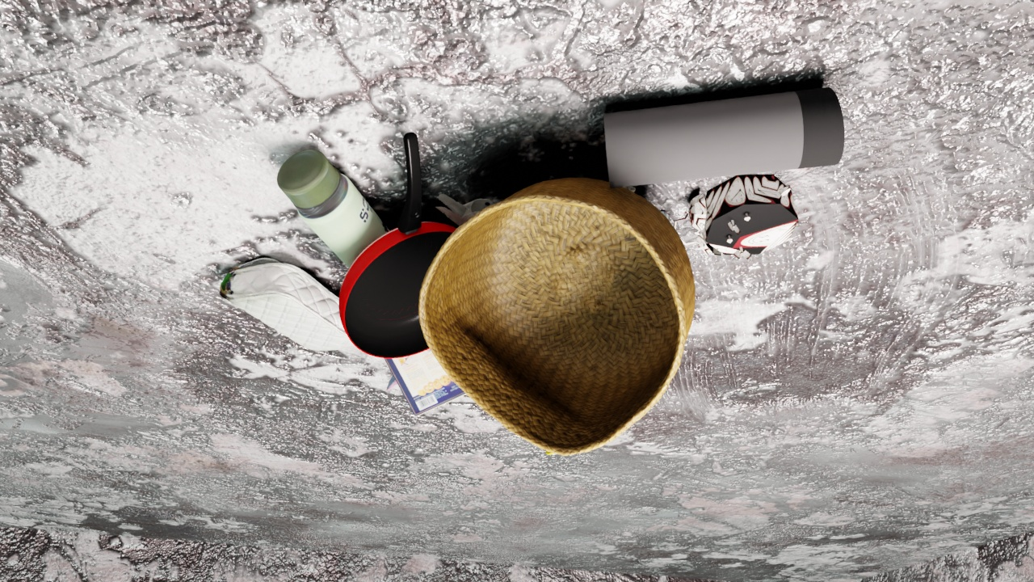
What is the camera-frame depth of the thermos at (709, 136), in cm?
80.6
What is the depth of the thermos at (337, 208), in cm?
95.5
